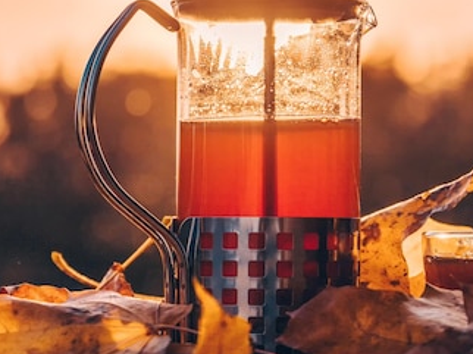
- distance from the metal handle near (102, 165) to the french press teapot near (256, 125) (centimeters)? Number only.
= 6.7
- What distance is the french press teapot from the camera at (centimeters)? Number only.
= 84.8
